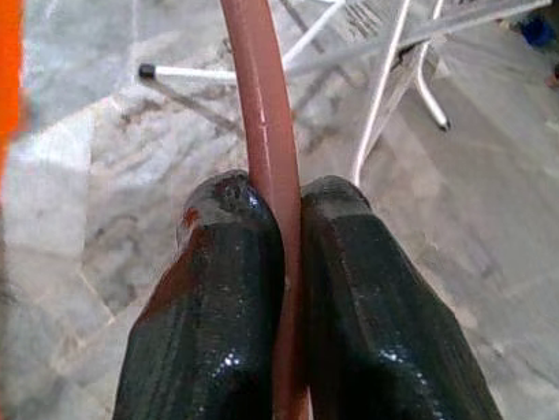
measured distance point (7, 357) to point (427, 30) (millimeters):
744
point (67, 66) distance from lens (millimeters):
940
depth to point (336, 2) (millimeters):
1167
